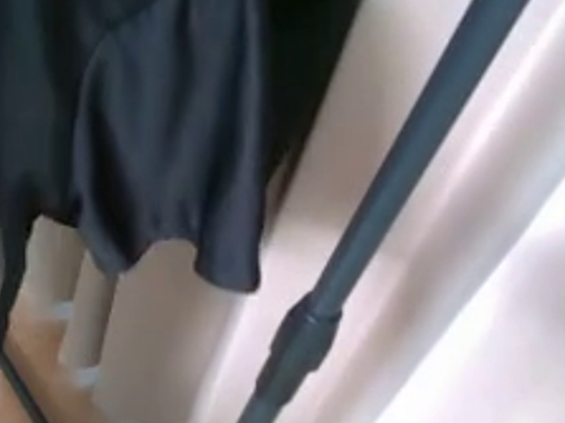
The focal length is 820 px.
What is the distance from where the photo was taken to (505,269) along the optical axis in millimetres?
569

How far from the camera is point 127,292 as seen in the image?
1.124 metres

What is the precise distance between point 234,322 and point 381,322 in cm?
23.2

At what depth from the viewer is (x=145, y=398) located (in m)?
1.243

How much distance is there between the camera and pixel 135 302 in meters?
1.115

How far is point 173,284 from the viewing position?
3.290ft

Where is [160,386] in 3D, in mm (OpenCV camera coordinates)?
(-178, 254, 1168)

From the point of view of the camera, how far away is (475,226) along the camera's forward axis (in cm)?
57.8

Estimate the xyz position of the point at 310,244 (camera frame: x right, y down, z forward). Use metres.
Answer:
(0.024, 0.031, 0.747)

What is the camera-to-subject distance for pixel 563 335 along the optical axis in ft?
1.809

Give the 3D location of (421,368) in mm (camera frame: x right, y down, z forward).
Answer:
(114, 131, 679)

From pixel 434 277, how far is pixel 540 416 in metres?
0.129

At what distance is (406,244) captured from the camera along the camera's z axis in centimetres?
64.4

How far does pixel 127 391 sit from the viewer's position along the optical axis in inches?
49.86
